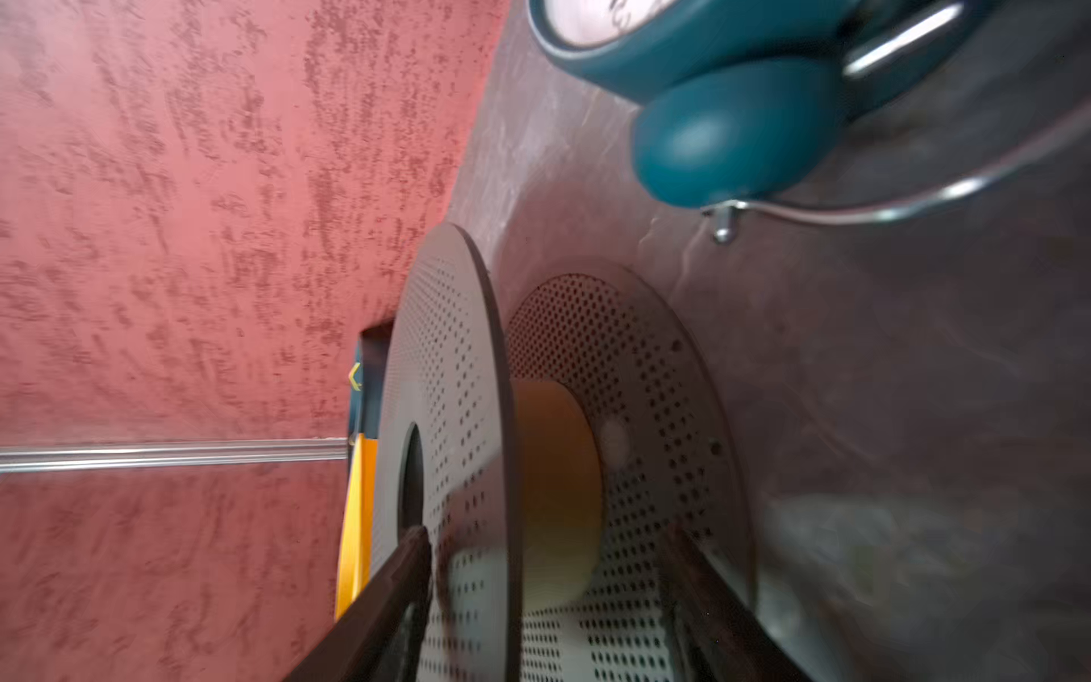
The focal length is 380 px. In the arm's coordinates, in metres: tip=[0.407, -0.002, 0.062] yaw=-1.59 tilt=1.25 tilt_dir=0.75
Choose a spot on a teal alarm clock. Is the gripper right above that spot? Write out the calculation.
Teal alarm clock: at (748, 79)
Spot straight below the gripper: (534, 550)
Gap right in the image ≈ 0.067 m
Gap up in the image ≈ 0.073 m
Image right, in the arm's axes = (cos(yaw), sin(yaw)) = (cos(-1.59), sin(-1.59)) = (-0.019, -1.000)
Image up, in the arm's axes = (-sin(yaw), cos(yaw)) = (1.000, -0.019)
Move = gap right · image right + gap up · image up = 0.067 · (-0.019, -1.000) + 0.073 · (1.000, -0.019) = (0.072, -0.068) m
Target = tip + move = (0.407, -0.002) + (0.072, -0.068) = (0.479, -0.070) m
Length of the move = √(0.072² + (-0.068)²) = 0.099 m
Lined up (within 0.02 m)? 0.099 ≥ 0.02, so no
